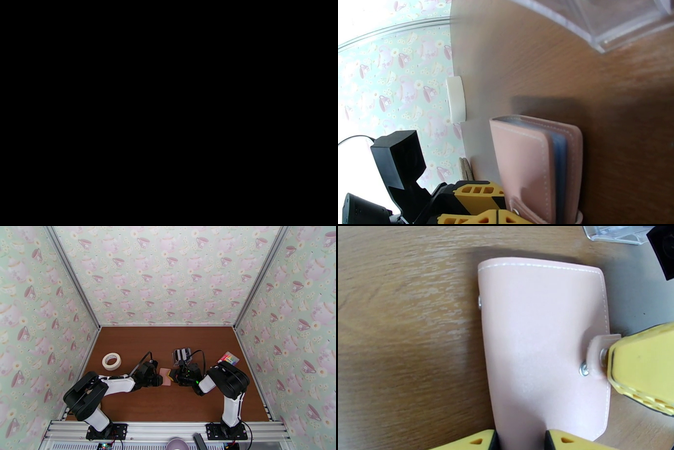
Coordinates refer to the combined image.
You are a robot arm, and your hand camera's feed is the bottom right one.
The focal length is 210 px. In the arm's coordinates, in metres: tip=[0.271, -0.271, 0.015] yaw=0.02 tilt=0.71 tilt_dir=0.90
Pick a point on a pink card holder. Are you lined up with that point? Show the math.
Pink card holder: at (543, 340)
Going straight down, the gripper lands at: (530, 434)
Gap right in the image ≈ 0.002 m
Gap up in the image ≈ 0.045 m
Image right, in the arm's axes = (cos(yaw), sin(yaw)) = (cos(0.02), sin(0.02)) = (1.000, 0.020)
Image up, in the arm's axes = (-sin(yaw), cos(yaw)) = (-0.020, 1.000)
Move = gap right × image right + gap up × image up = 0.002 × (1.000, 0.020) + 0.045 × (-0.020, 1.000) = (0.001, 0.045) m
New position = tip + move = (0.271, -0.271) + (0.001, 0.045) = (0.272, -0.226) m
Length of the move = √(0.001² + 0.045²) = 0.045 m
Lined up (within 0.02 m)? 0.045 ≥ 0.02, so no
